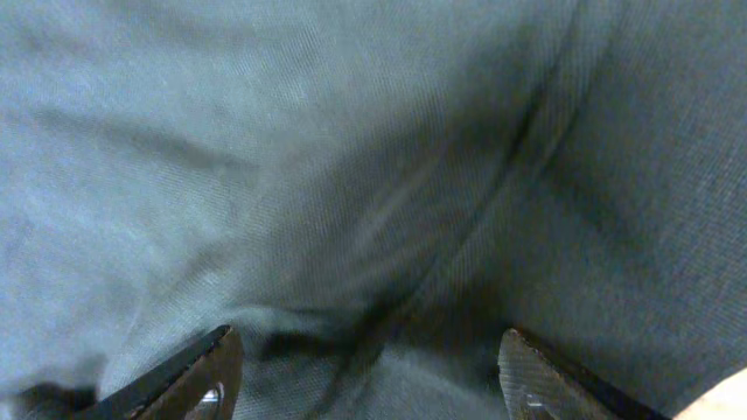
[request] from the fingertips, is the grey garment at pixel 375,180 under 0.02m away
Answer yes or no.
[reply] no
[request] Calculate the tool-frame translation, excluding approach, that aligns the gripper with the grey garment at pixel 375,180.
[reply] right 0.001m, then up 0.034m
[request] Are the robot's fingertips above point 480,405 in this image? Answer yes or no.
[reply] yes
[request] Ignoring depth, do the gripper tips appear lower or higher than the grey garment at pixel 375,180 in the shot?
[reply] lower
